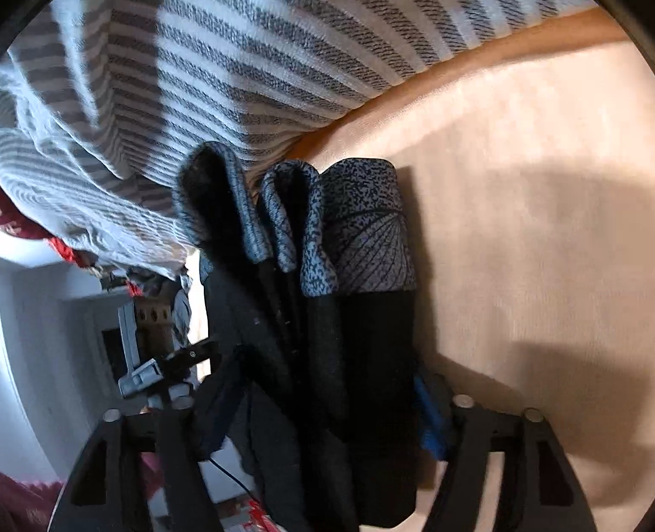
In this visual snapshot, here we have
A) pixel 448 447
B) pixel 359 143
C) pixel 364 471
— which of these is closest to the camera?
pixel 448 447

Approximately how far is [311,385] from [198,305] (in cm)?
54.7

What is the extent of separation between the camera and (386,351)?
9.4 centimetres

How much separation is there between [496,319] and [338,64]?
4.50 inches

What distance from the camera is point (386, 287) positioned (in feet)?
0.323

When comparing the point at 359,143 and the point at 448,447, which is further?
the point at 359,143

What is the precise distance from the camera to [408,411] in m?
0.092

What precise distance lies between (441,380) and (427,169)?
0.086 m

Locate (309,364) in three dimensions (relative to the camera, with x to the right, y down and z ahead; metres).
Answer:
(-0.006, 0.035, 0.089)

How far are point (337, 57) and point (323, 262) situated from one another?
0.082m

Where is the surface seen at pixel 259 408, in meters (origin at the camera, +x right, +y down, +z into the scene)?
(-0.029, 0.059, 0.096)

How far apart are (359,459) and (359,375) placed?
0.122ft

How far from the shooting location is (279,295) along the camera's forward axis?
0.091m

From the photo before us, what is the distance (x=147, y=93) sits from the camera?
0.092 m

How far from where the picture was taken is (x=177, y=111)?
0.108m

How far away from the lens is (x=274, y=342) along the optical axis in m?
0.089

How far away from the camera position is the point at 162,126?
0.121 metres

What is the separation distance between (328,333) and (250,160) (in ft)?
0.422

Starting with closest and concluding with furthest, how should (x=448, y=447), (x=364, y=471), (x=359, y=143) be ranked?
(x=448, y=447), (x=364, y=471), (x=359, y=143)

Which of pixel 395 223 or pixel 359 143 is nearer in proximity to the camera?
pixel 395 223

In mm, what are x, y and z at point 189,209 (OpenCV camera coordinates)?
(-49, -21, 84)

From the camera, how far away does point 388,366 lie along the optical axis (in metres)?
0.093

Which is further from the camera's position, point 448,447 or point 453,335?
point 453,335
